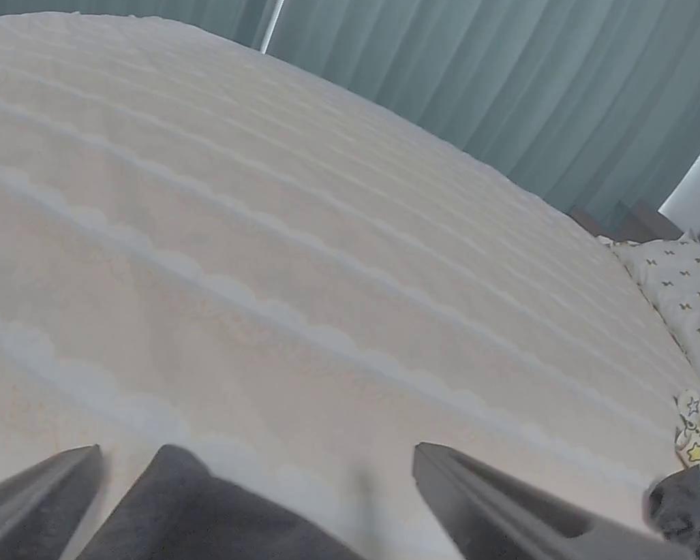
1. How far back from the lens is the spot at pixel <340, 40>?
About 1134 mm.
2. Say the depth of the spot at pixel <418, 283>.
About 260 mm.
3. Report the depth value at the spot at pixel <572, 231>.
About 973 mm.
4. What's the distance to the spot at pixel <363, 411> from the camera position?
About 151 mm.
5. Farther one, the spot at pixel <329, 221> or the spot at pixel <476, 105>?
The spot at pixel <476, 105>.
